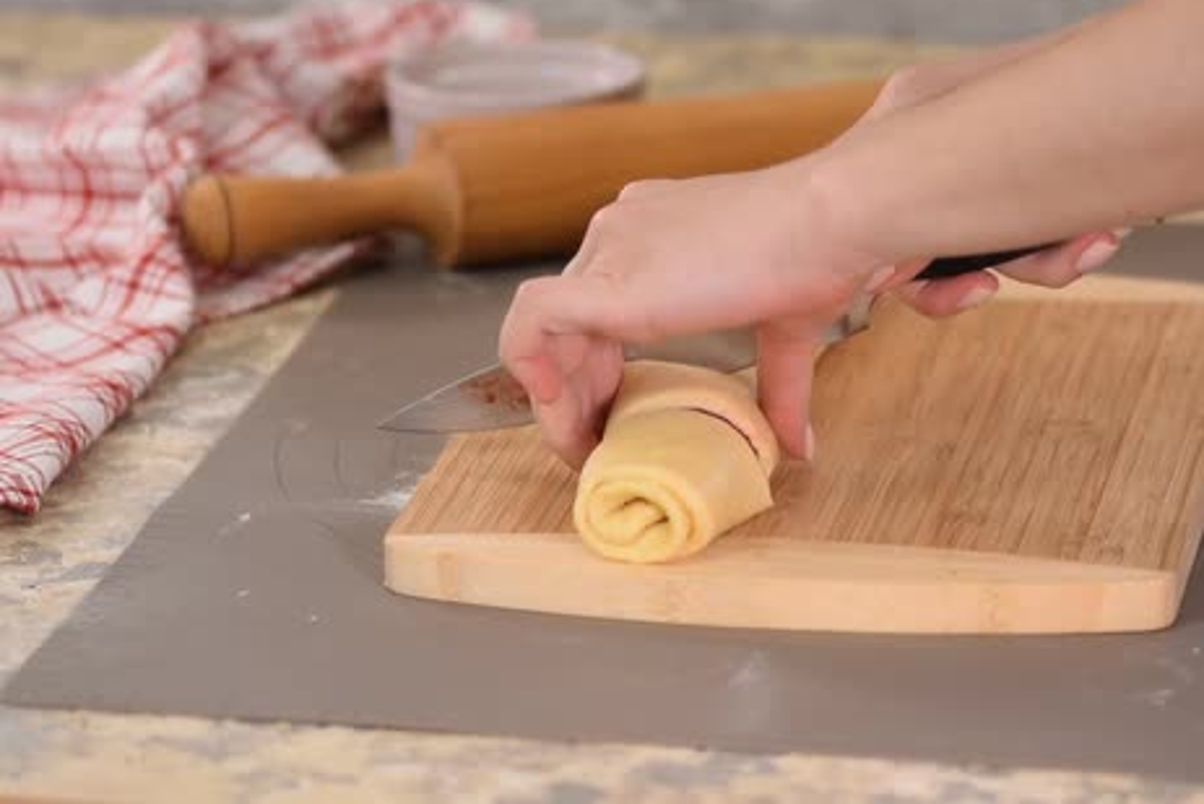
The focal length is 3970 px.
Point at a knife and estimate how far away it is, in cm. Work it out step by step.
Pixel: (687, 349)
Edge pixels: (380, 428), (1046, 245)
Size in the image = sqrt((1046 - 380)**2 + (428 - 245)**2) = 691 px
Actual size ~ 25.0 cm
Depth = focal length * actual size / size in the image = 3970 * 25.0 / 691 = 143.6 cm
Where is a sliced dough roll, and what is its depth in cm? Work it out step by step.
Pixel: (674, 464)
Edge pixels: (596, 550), (745, 383)
Size in the image = sqrt((745 - 596)**2 + (550 - 383)**2) = 224 px
Actual size ~ 7.6 cm
Depth = focal length * actual size / size in the image = 3970 * 7.6 / 224 = 134.7 cm
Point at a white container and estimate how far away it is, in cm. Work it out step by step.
Pixel: (503, 81)
Edge pixels: (386, 97), (643, 63)
Size in the image = sqrt((643 - 386)**2 + (97 - 63)**2) = 259 px
Actual size ~ 11.7 cm
Depth = focal length * actual size / size in the image = 3970 * 11.7 / 259 = 179.3 cm
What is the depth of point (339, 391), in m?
1.55
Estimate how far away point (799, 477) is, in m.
1.41
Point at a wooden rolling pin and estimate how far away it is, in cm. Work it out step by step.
Pixel: (516, 175)
Edge pixels: (188, 238), (869, 102)
Size in the image = sqrt((869 - 188)**2 + (238 - 102)**2) = 694 px
Actual size ~ 28.9 cm
Depth = focal length * actual size / size in the image = 3970 * 28.9 / 694 = 165.3 cm
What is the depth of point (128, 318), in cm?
161.2
